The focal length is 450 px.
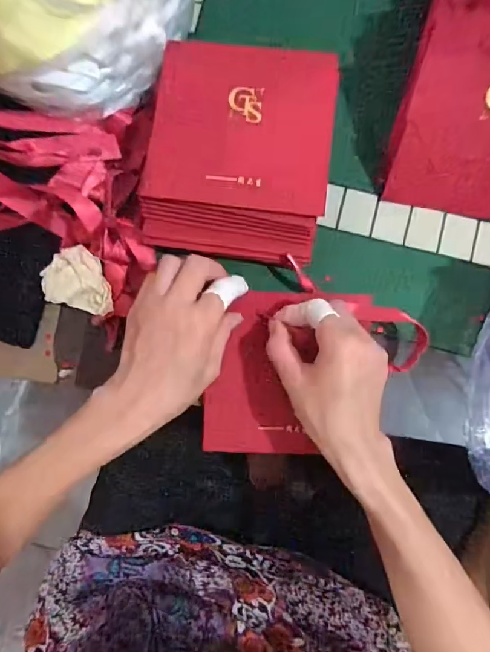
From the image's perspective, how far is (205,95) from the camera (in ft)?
1.21

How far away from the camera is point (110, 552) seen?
446 millimetres

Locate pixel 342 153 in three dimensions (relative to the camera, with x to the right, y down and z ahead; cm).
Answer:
(9.2, -16.2, 43.6)

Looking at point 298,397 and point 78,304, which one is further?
point 78,304

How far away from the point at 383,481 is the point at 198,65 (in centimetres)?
35.4

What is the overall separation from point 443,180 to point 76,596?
0.54 m

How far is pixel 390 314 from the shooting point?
1.252 feet

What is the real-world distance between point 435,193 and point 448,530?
36.2 centimetres

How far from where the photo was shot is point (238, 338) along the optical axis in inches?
15.23

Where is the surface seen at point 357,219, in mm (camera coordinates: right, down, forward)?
(103, -96, 418)

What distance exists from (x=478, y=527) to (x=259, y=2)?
0.57 m

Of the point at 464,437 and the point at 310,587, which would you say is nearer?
the point at 464,437

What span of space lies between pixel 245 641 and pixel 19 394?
668 mm

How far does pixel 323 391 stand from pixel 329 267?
13.5cm

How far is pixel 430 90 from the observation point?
1.246 ft

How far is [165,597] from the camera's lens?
0.41 meters

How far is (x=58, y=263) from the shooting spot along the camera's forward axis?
37.5 cm

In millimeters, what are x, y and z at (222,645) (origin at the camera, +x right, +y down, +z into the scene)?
(-20, 287, 379)

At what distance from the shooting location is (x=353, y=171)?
17.02 inches

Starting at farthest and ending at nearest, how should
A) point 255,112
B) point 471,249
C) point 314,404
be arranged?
1. point 471,249
2. point 255,112
3. point 314,404

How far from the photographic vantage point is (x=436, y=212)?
0.42 meters

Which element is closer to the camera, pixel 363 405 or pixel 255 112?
pixel 363 405

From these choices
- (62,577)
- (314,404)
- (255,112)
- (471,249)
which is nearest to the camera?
(314,404)
